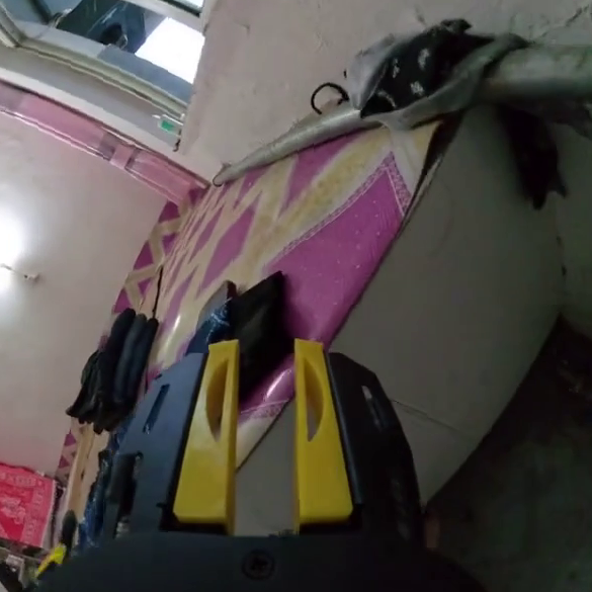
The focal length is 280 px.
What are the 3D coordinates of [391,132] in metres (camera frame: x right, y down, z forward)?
(0.117, -0.202, 0.317)

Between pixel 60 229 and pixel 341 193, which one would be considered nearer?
pixel 341 193

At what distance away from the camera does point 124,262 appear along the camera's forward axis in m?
2.100

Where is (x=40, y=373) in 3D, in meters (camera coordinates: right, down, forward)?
(-2.343, 0.624, 1.911)

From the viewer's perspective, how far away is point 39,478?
6.164 ft

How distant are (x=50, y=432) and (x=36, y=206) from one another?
7.159 feet

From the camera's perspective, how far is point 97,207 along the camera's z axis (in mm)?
1900

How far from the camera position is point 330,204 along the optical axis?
341 millimetres

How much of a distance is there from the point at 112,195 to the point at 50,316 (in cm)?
115.8

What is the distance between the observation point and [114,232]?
2.009 meters

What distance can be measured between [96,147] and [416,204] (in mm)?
2011

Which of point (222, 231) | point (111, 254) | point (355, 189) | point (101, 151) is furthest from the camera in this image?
point (111, 254)

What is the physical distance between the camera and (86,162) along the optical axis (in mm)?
1755

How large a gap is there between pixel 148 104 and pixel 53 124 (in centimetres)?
83.9

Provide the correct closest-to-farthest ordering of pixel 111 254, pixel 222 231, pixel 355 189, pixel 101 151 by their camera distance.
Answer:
pixel 355 189 < pixel 222 231 < pixel 101 151 < pixel 111 254

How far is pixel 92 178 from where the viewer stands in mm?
1816

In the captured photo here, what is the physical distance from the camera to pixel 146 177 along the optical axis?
166.3cm

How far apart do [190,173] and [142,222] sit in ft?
2.179

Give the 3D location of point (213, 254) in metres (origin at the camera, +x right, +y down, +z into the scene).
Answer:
(-0.196, -0.103, 0.671)

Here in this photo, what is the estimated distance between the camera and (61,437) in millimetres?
2048

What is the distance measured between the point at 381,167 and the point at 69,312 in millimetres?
2619

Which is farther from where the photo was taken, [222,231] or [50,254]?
[50,254]
